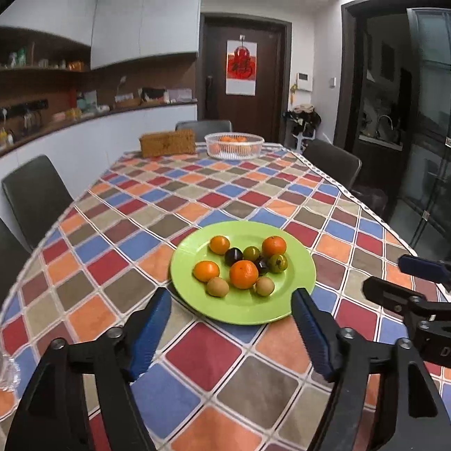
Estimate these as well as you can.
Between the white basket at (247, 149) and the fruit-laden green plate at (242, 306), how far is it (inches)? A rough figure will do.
28 inches
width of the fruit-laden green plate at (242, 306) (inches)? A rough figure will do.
8 inches
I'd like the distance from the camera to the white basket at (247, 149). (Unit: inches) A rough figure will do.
33 inches
